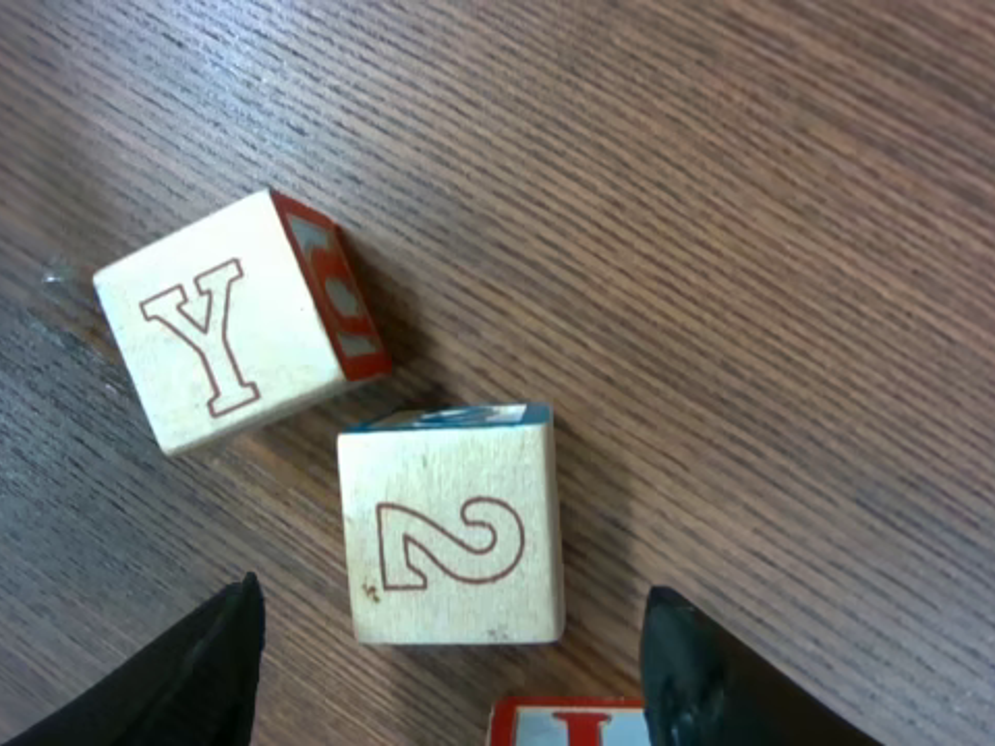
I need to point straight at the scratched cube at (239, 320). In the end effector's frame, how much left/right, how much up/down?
Shift 3.0 cm left and 3.9 cm up.
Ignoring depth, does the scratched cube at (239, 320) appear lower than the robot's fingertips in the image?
No.
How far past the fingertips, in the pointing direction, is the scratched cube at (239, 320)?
1.6 cm in the pointing direction.
